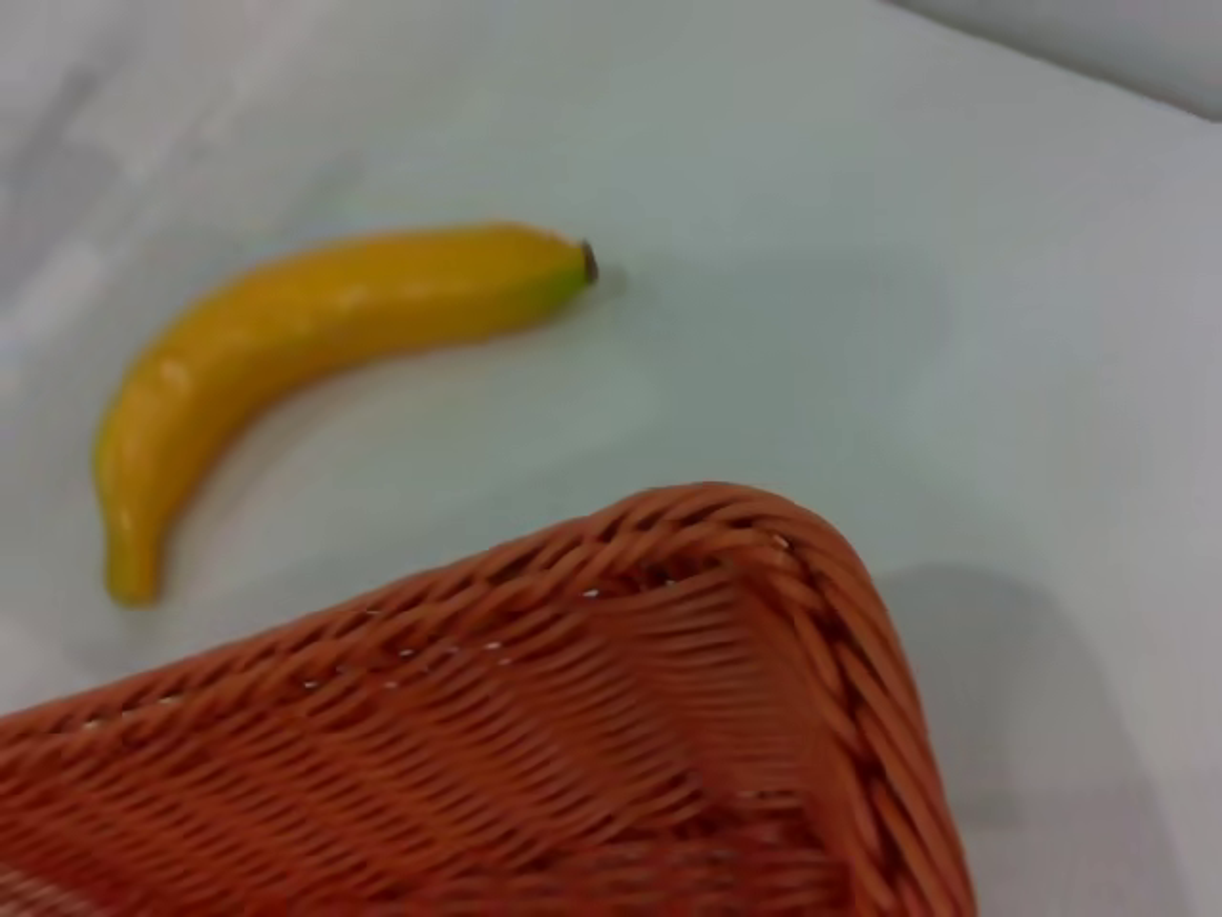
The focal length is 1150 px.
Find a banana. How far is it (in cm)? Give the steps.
Position in the image: (308, 344)
Edges: (99, 505), (496, 223)
Size in pixels = √((496 - 99)² + (505 - 223)²) = 487 px
Actual size ≈ 14.6 cm
Depth = focal length × actual size / size in pixels = 1150 × 14.6 / 487 = 34.5 cm
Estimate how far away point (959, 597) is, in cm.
30.0
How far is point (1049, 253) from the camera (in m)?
0.339
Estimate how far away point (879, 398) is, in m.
0.332
